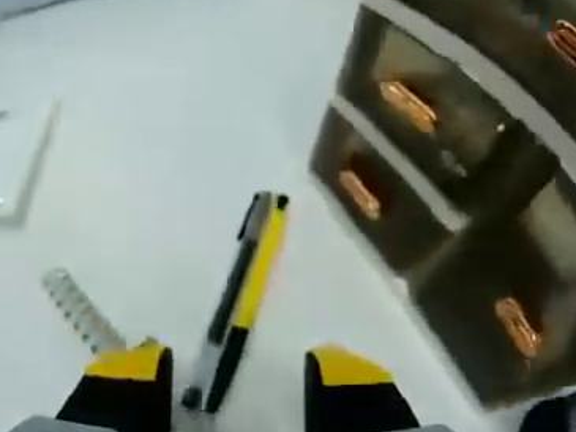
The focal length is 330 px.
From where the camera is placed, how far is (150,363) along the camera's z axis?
0.09m

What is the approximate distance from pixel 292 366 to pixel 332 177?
0.416 feet

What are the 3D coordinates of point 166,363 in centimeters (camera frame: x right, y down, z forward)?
(-3.5, 4.6, 9.0)

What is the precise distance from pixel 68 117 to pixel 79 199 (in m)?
0.10

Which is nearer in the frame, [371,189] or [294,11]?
[371,189]

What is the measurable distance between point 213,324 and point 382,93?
15.2cm

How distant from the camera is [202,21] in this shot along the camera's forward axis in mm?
384

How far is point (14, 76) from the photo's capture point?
10.22 inches

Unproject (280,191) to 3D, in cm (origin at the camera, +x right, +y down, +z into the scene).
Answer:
(-0.6, -1.7, 23.9)

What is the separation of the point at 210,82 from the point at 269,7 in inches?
10.13

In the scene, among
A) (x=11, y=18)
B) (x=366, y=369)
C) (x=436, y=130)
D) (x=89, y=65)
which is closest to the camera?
(x=366, y=369)

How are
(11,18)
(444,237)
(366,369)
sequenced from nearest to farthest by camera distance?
(366,369), (444,237), (11,18)

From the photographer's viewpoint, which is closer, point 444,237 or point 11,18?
point 444,237

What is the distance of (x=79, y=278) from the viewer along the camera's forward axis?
169mm

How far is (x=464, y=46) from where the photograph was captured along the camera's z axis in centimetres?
11.5

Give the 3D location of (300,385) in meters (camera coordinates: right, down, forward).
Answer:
(0.009, 0.093, 0.167)

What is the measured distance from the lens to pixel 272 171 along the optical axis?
25.0 cm

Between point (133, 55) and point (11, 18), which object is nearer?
point (133, 55)

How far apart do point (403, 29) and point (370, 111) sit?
0.05 metres

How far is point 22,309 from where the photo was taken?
0.14 meters

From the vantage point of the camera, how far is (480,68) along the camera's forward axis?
0.372 feet

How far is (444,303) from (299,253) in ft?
0.32

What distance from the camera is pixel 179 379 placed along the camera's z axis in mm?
152
